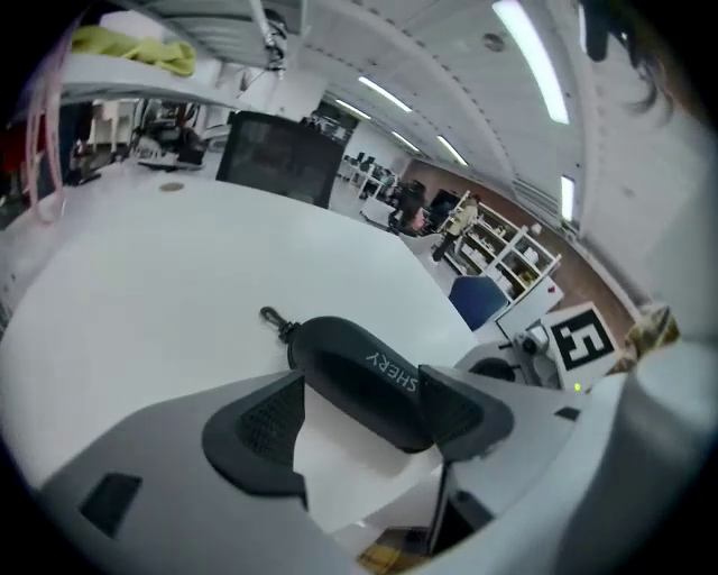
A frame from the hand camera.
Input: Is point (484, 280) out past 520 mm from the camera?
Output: yes
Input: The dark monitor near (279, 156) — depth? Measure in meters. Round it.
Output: It's about 0.55 m away.
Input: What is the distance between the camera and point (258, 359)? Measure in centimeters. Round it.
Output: Close to 14 cm.
